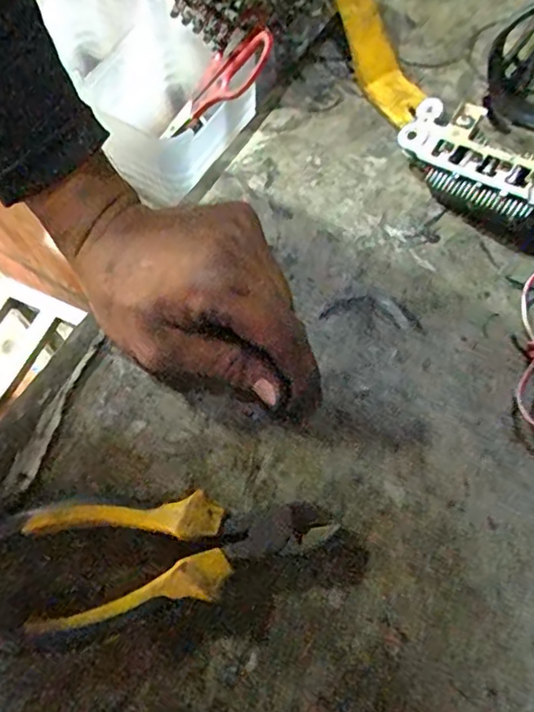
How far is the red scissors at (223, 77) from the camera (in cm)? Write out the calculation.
Edge pixels: (161, 137), (270, 32)
True span across the line of sight ≈ 9.8 cm
Span in the image = √((270 - 161)² + (137 - 32)²) = 151 px
Focal length ≈ 590 px
Distance from the camera = focal length · true span / span in the image = 590 · 9.8 / 151 = 38.3 cm
